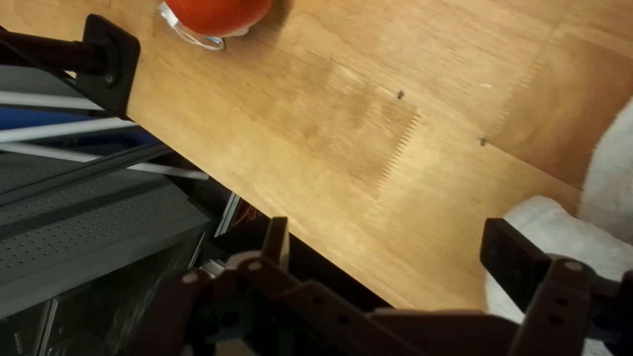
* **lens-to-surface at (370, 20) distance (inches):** 10
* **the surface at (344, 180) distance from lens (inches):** 12
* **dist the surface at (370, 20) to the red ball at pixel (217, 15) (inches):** 4
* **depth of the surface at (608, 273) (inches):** 7
